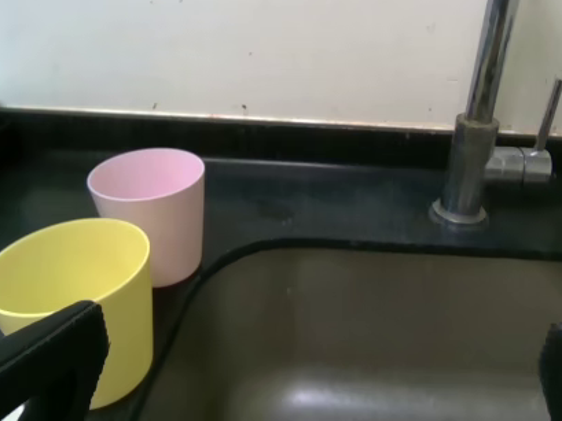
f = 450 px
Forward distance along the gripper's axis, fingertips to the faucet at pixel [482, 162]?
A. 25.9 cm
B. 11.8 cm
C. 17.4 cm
A. 25.9 cm
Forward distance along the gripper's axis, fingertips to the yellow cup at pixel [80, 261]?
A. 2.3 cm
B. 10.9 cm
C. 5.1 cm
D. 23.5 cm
B. 10.9 cm
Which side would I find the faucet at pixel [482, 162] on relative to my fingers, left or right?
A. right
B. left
A. right
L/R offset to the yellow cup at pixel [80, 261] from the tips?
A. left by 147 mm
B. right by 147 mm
A. left by 147 mm
